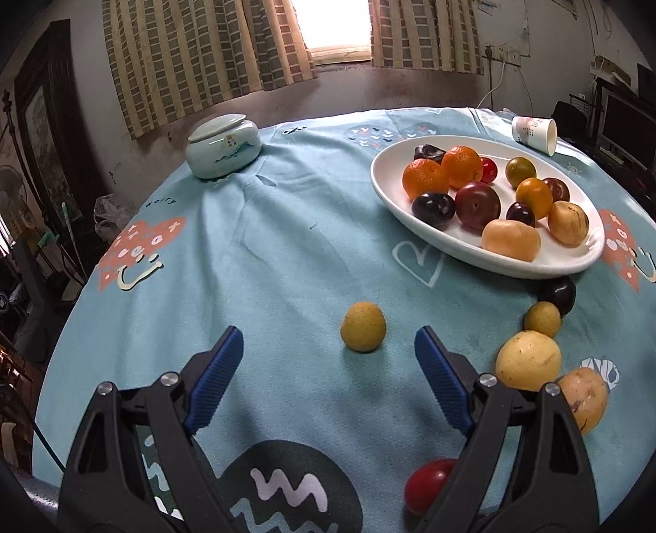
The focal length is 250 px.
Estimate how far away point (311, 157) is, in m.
0.348
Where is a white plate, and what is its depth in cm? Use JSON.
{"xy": [395, 158], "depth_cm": 26.4}
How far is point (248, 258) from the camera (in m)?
0.209
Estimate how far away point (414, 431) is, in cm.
10.1
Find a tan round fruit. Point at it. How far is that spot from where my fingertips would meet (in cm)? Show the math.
Where the fingertips would meet: pixel (327, 325), depth ≈ 13.1 cm
Tan round fruit: pixel (363, 330), depth ≈ 12.9 cm
Ahead = object depth - fingertip depth = 12.9 - 13.1 = -0.2 cm
Right of the fingertips ≈ 1.9 cm
Down from the fingertips ≈ 0.3 cm
Straight-line distance = sqrt(ahead^2 + right^2 + down^2) = sqrt((-0.2)^2 + 1.9^2 + 0.3^2) = 1.9 cm
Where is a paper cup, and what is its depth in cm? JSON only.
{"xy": [525, 134], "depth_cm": 31.0}
